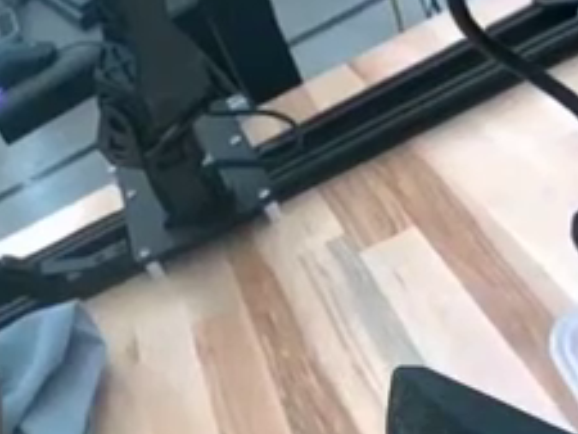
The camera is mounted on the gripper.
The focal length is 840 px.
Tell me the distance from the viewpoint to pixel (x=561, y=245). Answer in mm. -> Around 547 mm.
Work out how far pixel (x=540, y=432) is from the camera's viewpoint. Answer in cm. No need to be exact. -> Around 9 cm.
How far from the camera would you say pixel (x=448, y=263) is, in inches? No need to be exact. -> Around 22 in.
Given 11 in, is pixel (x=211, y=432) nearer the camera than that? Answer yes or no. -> No.
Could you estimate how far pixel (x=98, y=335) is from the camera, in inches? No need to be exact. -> Around 23 in.
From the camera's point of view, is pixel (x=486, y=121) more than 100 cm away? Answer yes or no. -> No.
